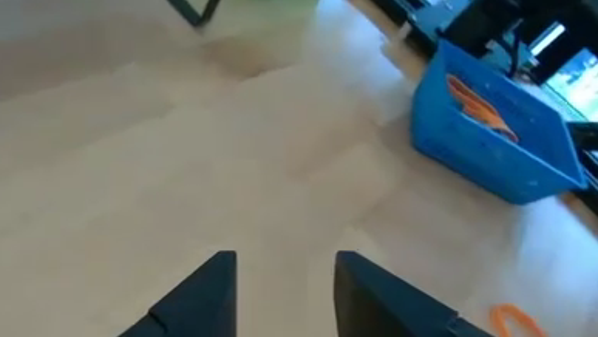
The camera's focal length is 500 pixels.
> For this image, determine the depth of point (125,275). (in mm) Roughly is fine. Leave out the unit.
250
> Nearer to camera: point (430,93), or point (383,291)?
point (383,291)
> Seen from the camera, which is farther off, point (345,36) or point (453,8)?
point (453,8)
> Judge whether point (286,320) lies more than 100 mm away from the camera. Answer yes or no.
Yes.
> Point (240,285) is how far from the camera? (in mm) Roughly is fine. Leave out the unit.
284
